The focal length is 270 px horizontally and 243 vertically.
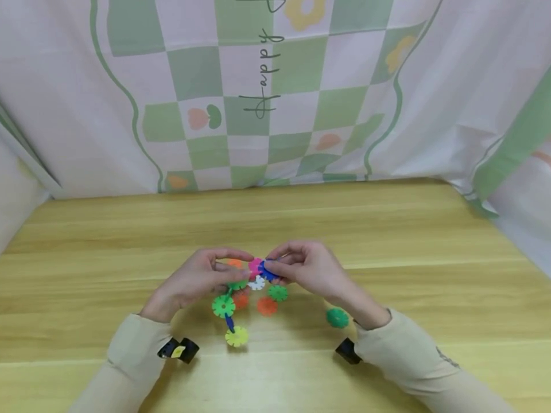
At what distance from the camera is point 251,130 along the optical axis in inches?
21.02

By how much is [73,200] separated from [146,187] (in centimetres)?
18.5

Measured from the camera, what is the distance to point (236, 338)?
0.37 m

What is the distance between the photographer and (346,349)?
1.232 feet

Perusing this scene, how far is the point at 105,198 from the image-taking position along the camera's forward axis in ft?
2.07

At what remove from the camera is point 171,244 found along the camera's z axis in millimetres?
533

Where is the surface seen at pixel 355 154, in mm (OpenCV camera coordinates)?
(175, -131, 662)

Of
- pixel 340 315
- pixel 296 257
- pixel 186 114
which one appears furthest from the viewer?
pixel 186 114

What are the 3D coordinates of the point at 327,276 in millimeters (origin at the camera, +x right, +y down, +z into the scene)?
(60, 93, 343)

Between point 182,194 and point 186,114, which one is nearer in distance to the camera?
point 186,114

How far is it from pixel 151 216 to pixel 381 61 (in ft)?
1.79

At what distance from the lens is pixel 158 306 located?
12.22 inches

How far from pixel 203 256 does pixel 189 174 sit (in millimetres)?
302

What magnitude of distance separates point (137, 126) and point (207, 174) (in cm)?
18.8

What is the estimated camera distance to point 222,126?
0.53m

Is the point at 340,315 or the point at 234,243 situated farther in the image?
the point at 234,243

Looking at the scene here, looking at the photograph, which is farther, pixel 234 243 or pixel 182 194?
pixel 182 194

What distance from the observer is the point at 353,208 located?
645 mm

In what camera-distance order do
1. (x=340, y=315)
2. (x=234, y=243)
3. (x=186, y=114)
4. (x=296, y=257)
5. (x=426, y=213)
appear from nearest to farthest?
(x=296, y=257), (x=340, y=315), (x=186, y=114), (x=234, y=243), (x=426, y=213)

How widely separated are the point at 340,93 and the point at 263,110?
0.14 m

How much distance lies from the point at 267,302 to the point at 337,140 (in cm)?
38.6

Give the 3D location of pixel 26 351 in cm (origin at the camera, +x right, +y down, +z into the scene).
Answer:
(-37.4, 24.5, 35.6)

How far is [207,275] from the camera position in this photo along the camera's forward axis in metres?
0.35
